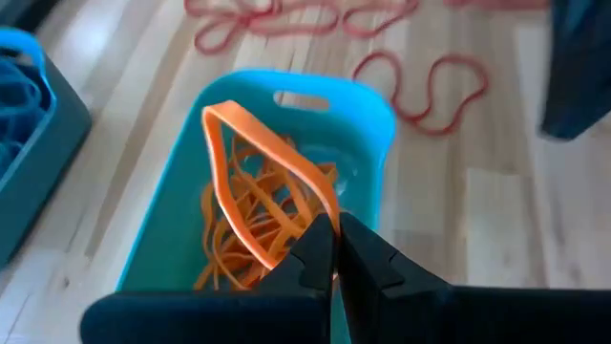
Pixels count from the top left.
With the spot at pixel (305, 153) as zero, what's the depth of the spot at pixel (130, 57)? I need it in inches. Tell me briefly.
The spot at pixel (130, 57) is 2.0 inches farther back.
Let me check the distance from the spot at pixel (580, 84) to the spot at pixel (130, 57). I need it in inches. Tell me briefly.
About 11.6 inches, straight-line.
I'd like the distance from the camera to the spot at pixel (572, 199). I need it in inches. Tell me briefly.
I'd estimate 7.6 inches.
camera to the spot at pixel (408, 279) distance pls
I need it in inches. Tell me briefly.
The depth is 2.5 inches.
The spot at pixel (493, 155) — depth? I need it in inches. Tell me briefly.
Its depth is about 8.2 inches.
